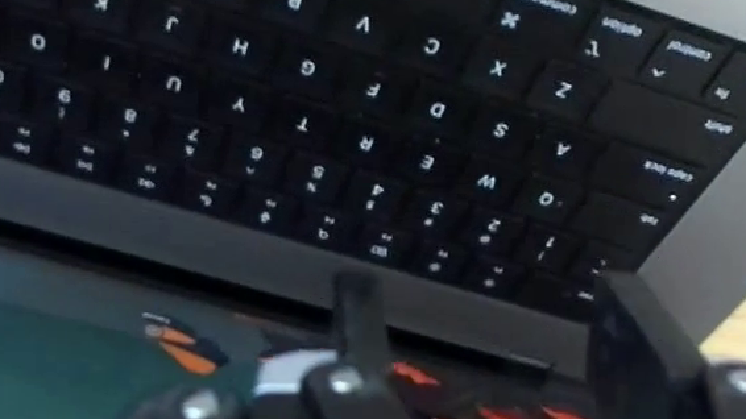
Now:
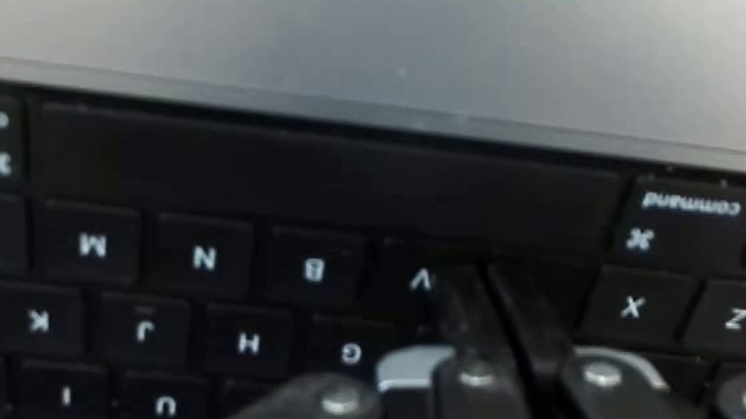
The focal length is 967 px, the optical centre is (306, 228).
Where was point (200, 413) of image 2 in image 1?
[195, 96]
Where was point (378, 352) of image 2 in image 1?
[326, 70]
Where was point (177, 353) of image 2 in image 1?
[189, 45]
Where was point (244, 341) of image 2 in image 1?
[237, 45]
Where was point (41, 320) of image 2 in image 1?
[102, 2]
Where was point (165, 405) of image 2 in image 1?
[173, 83]
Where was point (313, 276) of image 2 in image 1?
[293, 5]
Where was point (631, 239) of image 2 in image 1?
[505, 18]
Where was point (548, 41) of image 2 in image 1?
out of view
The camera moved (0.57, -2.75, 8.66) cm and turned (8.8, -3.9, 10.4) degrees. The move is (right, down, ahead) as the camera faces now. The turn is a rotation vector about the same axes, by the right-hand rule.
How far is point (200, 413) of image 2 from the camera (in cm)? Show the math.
In image 1: (195, 96)
Lens distortion: small
Without the rotation = (195, 96) rotated by (-8.8, 3.9, -10.4) degrees = (253, 261)
Parallax in y = 261 - 413 = -152 px
Pixels from centre = 261 - 228 = 33 px
Depth = (focal length × move down - pixels from centre × move ahead) / parallax = (967 × (-2.75) - 33 × 8.66) / (-152) = (-2659.25 - 285.78) / (-152) = -2945.03 / (-152) = 19.4 cm
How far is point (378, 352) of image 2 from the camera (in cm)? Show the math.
In image 1: (326, 70)
Lens distortion: small
Without the rotation = (326, 70) rotated by (-8.8, 3.9, -10.4) degrees = (376, 212)
Parallax in y = 212 - 352 = -140 px
Pixels from centre = 212 - 228 = -16 px
Depth = (focal length × move down - pixels from centre × move ahead) / parallax = (967 × (-2.75) - (-16) × 8.66) / (-140) = (-2659.25 - (-138.56)) / (-140) = -2520.69 / (-140) = 18.0 cm
